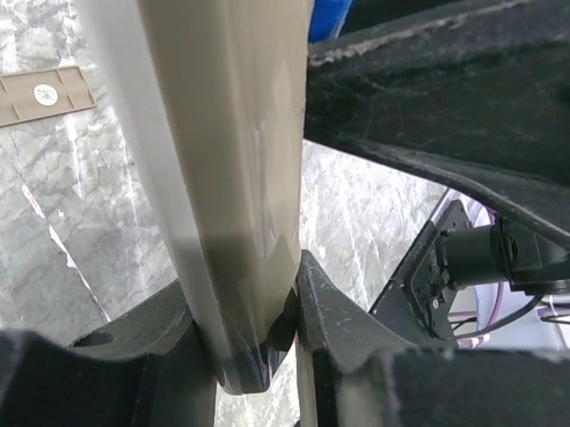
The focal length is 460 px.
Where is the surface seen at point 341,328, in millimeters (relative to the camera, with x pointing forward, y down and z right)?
(85, 21, 10)

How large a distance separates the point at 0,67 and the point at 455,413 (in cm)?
25.1

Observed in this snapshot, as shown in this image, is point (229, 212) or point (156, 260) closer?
point (229, 212)

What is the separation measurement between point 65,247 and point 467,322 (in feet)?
1.530

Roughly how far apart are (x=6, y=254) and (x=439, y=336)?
0.400 metres

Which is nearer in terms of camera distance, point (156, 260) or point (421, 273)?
point (156, 260)

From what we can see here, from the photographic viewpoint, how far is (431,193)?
0.549 metres

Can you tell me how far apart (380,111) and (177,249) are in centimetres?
3.4

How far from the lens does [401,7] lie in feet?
0.223

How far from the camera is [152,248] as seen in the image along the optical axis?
25.5cm

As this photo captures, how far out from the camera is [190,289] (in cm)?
7.5

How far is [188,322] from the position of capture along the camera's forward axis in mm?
87

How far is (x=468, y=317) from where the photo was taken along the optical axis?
21.42 inches

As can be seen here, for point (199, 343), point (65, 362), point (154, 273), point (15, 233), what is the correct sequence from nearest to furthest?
point (65, 362) < point (199, 343) < point (15, 233) < point (154, 273)

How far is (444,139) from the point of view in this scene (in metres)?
0.063

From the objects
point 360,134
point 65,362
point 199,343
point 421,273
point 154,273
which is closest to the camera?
point 65,362

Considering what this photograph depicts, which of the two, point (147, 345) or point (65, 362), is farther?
point (147, 345)

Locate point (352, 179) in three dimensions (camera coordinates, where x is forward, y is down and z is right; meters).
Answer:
(0.425, -0.031, 0.063)

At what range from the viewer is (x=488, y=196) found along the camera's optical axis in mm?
70

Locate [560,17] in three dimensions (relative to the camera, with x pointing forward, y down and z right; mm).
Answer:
(47, -20, 29)

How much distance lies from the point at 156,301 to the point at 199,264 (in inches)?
1.45

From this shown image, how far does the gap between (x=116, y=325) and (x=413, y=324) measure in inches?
15.66

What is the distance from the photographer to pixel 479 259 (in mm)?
471
